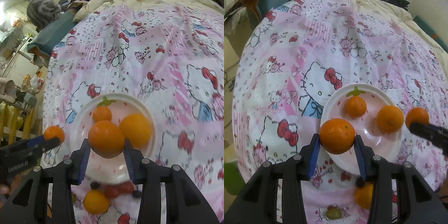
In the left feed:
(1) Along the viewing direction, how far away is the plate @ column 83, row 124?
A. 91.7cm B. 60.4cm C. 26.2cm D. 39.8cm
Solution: C
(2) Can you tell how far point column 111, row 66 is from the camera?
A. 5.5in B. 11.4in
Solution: B
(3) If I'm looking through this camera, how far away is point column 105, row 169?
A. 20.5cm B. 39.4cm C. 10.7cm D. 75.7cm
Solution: A
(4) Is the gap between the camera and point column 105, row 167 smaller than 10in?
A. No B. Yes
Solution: B
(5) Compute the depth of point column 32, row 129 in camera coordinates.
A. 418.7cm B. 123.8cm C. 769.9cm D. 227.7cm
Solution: B
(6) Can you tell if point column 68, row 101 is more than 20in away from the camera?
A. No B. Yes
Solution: A
